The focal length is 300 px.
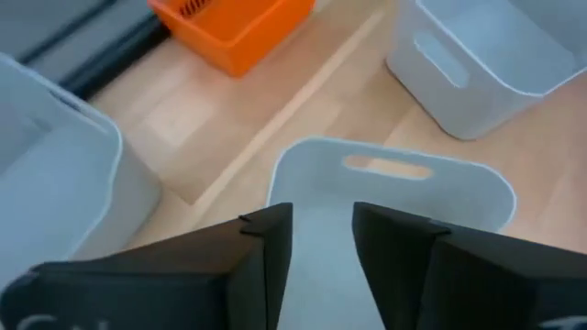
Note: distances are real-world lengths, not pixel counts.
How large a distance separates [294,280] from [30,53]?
0.34m

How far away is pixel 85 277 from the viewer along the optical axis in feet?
0.12

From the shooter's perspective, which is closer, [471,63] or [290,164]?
[290,164]

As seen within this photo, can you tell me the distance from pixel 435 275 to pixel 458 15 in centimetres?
34.0

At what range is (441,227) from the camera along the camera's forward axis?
6.8 cm

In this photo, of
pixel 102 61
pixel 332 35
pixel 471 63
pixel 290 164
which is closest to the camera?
pixel 290 164

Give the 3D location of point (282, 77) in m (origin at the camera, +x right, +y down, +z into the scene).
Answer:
(-0.014, -0.091, 0.306)

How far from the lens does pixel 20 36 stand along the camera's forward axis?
306 mm

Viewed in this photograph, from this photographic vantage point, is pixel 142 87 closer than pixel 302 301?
No

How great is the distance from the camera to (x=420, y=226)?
68mm

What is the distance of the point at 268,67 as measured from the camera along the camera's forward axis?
0.31m

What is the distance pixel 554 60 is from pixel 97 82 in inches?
19.23

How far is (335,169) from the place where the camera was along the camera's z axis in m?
0.22

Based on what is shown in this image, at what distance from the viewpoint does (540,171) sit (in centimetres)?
27.4

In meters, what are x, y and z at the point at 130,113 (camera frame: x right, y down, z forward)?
(-0.155, -0.049, 0.277)

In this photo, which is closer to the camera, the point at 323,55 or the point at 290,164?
the point at 290,164

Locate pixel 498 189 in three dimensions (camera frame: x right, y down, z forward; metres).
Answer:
(0.122, 0.014, 0.177)

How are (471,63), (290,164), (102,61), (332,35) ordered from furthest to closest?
1. (332,35)
2. (102,61)
3. (471,63)
4. (290,164)

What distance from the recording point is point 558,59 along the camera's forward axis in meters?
0.34

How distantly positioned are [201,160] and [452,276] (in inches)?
9.26

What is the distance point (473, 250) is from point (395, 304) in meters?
0.03

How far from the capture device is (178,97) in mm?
288

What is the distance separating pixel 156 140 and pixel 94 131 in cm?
5.6
